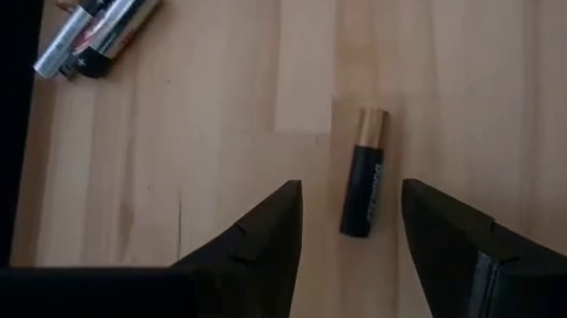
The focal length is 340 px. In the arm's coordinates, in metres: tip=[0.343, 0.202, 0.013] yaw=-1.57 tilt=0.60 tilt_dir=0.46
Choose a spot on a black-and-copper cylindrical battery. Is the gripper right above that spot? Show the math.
Black-and-copper cylindrical battery: pixel (369, 154)
Spot straight below the gripper: (349, 195)
Error right in the image ~ 0.007 m
Error up in the image ~ 0.013 m
Image right, in the arm's axes = (cos(yaw), sin(yaw)) = (cos(-1.57), sin(-1.57)) = (0.001, -1.000)
Image up, in the arm's axes = (-sin(yaw), cos(yaw)) = (1.000, 0.001)
Move = error right * image right + error up * image up = 0.007 * (0.001, -1.000) + 0.013 * (1.000, 0.001) = (0.013, -0.007) m
New position = tip + move = (0.343, 0.202) + (0.013, -0.007) = (0.356, 0.195) m
Distance to move = sqrt(0.013**2 + (-0.007)**2) = 0.015 m
Lined up (within 0.02 m)? 0.015 < 0.02, so yes
